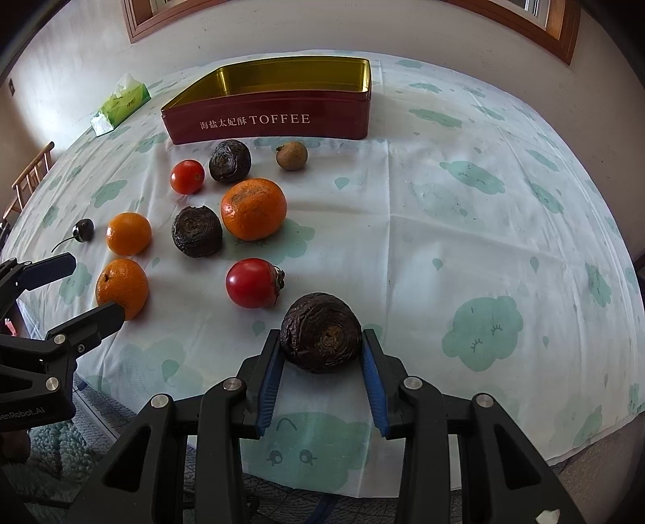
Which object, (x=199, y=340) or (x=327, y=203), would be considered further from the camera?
(x=327, y=203)

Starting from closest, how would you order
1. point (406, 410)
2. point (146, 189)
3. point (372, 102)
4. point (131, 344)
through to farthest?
point (406, 410)
point (131, 344)
point (146, 189)
point (372, 102)

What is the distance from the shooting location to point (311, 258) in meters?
0.15

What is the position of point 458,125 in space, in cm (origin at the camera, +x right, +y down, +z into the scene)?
(17.8, -19.4, 24.4)

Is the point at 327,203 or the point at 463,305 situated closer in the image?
the point at 463,305

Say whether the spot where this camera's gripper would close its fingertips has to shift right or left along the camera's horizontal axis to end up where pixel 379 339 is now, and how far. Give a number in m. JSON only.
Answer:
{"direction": "right", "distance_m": 0.030}

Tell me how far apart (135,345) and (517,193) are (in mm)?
353

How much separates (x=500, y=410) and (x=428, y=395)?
0.089ft

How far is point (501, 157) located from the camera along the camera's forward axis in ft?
0.71

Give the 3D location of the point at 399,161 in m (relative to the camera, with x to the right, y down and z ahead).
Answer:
(0.070, -0.101, 0.198)

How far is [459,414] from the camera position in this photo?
0.06 meters

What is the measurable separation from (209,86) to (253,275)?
35.2cm

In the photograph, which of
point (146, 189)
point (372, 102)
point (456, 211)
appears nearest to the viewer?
point (456, 211)

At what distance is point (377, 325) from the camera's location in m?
0.13

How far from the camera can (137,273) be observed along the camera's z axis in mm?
128

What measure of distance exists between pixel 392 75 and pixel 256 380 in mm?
502

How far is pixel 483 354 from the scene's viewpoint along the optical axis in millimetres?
119

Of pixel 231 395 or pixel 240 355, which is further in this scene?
pixel 240 355

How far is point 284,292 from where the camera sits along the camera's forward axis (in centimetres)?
14.2

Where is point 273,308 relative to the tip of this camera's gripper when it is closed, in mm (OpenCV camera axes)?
(-28, -17, 8)

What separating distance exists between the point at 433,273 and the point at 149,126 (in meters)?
0.45

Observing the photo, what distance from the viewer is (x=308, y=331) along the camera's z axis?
106mm

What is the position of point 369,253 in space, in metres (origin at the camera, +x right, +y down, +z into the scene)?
(0.030, -0.013, 0.153)

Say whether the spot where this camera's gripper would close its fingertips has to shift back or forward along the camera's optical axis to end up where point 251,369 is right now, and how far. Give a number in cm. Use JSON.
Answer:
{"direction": "back", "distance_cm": 4.1}

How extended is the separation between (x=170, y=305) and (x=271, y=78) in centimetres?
36.7

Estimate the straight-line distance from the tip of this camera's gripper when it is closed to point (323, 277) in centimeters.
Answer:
3.8

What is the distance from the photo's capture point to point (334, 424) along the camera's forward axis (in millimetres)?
104
